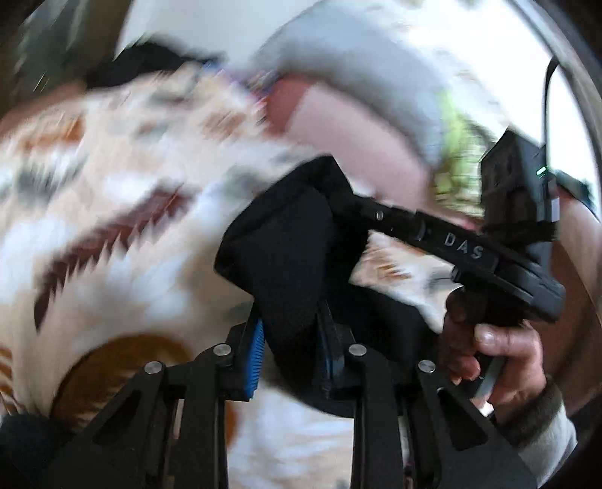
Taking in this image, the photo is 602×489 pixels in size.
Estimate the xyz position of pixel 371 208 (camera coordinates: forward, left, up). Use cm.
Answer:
(13.9, -5.2, 2.4)

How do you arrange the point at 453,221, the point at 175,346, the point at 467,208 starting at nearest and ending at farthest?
the point at 175,346 → the point at 467,208 → the point at 453,221

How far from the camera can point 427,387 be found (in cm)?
5.4

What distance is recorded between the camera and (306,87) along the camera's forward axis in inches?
19.53

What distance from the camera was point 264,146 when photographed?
42.4cm

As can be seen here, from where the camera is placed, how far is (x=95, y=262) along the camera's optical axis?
0.143 metres

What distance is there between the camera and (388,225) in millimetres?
131

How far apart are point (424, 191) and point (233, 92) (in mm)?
582

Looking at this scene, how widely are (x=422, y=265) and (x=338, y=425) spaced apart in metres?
0.361

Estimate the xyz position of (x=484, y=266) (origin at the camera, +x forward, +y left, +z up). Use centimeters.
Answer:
(7.7, -8.8, -0.9)

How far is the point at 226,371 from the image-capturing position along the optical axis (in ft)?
0.229

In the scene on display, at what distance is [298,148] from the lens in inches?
19.40

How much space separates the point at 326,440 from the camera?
0.139 m

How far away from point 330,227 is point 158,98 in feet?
1.614

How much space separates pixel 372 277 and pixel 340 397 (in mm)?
262

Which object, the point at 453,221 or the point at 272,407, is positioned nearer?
the point at 272,407

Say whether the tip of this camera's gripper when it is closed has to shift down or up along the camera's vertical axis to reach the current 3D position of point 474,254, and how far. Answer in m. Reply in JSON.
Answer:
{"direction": "up", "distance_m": 0.031}

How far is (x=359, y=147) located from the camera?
0.544 metres

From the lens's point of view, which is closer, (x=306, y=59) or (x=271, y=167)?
(x=271, y=167)

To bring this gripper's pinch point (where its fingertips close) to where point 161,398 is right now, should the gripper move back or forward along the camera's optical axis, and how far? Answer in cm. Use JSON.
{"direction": "back", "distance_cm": 7.6}

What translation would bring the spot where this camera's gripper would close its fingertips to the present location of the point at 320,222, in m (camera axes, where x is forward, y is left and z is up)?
(0.016, -0.020, 0.050)

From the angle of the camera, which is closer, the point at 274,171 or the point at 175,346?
the point at 175,346

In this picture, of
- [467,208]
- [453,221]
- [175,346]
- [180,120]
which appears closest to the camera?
[175,346]

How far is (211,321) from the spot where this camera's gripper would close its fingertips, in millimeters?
79

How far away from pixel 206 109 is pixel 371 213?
1.458ft

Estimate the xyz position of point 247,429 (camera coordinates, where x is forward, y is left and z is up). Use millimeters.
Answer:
(126, 30, -131)

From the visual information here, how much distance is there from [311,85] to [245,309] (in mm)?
569
